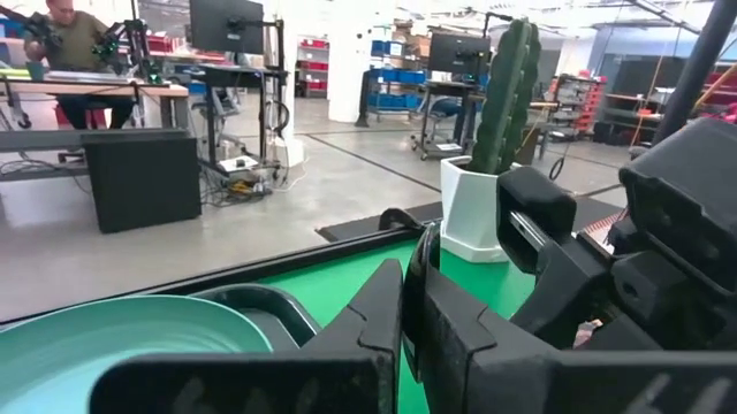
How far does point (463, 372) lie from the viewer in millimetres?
61

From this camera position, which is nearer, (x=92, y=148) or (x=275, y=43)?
(x=92, y=148)

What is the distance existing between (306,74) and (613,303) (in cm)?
630.8

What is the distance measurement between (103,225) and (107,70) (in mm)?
1300

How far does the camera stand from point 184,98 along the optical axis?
8.425 ft

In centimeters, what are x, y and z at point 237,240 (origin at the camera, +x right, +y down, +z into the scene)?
(-82.5, 18.6, 229.1)

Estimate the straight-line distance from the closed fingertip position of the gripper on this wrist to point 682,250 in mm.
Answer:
128

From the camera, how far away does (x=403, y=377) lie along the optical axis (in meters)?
0.353

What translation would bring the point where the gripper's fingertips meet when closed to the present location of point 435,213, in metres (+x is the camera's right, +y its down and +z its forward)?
(0.483, 0.001, 2.786)

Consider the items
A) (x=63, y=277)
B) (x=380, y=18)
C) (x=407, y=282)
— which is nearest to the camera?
(x=407, y=282)

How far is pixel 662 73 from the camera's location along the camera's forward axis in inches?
183.34

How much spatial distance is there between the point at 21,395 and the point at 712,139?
1.492 feet

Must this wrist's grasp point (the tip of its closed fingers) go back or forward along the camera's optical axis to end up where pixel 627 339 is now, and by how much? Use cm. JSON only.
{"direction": "forward", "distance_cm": 6.0}

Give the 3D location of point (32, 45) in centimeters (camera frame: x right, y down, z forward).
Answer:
(-228.1, -111.3, 248.9)

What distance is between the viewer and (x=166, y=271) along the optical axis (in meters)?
1.908

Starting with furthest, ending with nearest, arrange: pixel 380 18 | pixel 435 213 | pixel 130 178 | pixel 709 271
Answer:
pixel 380 18
pixel 435 213
pixel 130 178
pixel 709 271

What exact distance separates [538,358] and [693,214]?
14.6 centimetres

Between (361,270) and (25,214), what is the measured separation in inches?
108.08

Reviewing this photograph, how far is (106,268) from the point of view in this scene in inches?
74.09

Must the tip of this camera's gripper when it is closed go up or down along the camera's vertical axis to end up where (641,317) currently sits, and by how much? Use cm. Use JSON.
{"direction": "down", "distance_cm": 3.0}

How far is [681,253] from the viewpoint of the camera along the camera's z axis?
6.19 inches

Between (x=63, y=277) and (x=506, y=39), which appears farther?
(x=63, y=277)

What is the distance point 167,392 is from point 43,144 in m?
3.027

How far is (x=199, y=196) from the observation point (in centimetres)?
247.3

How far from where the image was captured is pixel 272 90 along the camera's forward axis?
3216 millimetres

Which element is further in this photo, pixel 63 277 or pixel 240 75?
pixel 240 75

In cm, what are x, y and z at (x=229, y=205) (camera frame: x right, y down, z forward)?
(-105.8, -4.0, 277.1)
